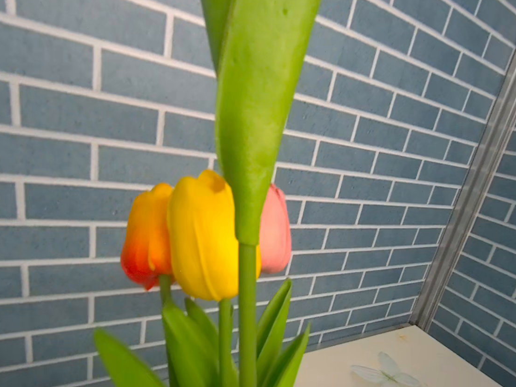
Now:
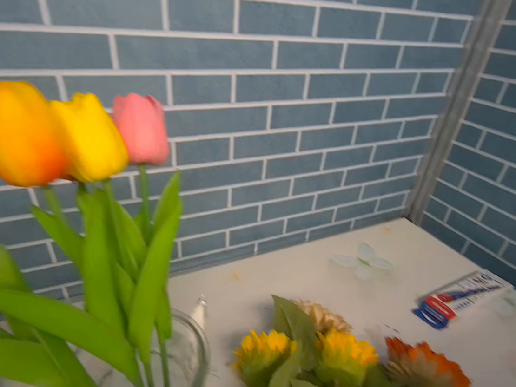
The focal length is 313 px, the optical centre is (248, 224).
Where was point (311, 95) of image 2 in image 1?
[342, 195]
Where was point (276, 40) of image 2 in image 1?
[318, 140]
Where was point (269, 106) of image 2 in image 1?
[303, 201]
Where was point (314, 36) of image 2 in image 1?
[351, 141]
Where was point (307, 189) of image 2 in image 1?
[327, 289]
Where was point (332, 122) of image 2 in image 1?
[357, 224]
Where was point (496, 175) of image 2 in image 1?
[510, 291]
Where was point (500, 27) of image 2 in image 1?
[502, 156]
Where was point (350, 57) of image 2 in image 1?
[379, 164]
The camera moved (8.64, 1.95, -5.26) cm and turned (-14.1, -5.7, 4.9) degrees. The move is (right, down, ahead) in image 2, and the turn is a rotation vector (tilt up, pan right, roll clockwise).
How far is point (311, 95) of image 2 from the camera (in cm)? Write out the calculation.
Match in image 1: (342, 195)
Lens distortion: small, but non-square pixels can throw off triangulation
Estimated depth ≈ 50.2 cm
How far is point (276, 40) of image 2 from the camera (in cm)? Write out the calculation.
Match in image 1: (318, 140)
Lens distortion: small, but non-square pixels can throw off triangulation
Estimated depth ≈ 43.6 cm
